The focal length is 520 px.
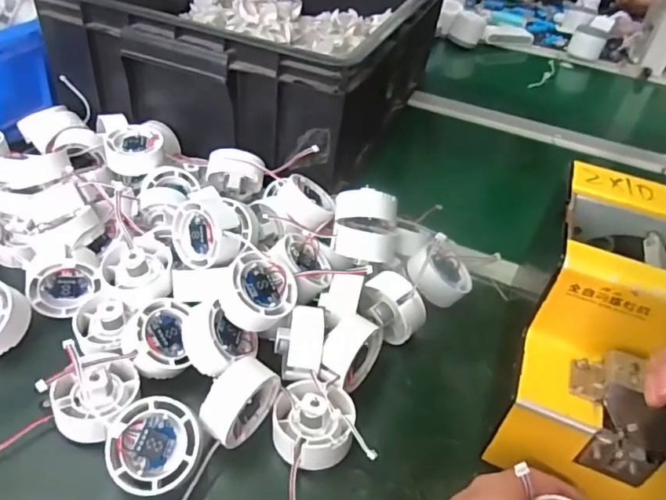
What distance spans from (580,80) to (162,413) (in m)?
0.990

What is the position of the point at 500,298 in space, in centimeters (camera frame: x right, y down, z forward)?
(15.1, 4.4, 48.1)

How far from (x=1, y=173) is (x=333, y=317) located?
0.356m

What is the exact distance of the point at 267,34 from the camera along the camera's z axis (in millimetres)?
676

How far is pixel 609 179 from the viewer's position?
1.233 feet

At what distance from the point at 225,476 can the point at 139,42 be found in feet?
1.274

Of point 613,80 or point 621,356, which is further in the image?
point 613,80

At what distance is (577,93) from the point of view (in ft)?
3.331

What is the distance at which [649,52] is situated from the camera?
0.964 metres

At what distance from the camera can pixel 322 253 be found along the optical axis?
17.73 inches

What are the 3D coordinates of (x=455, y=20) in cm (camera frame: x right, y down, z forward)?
(23.1, -43.3, 97.4)

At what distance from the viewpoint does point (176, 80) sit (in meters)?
0.552

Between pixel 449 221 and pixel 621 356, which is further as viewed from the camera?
pixel 449 221

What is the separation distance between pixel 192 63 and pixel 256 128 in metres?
0.086

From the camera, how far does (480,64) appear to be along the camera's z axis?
103.6 centimetres

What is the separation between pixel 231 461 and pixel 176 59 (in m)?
0.355

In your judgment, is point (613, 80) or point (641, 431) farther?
point (613, 80)

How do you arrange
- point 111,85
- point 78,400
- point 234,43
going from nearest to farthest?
point 78,400 < point 234,43 < point 111,85

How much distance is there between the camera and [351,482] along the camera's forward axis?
0.341 metres

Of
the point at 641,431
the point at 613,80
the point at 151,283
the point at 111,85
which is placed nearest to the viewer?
the point at 641,431

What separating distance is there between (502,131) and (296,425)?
1.829 feet

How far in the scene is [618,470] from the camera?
0.320 metres

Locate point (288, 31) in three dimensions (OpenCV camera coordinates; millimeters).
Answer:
(-60, -295, 691)
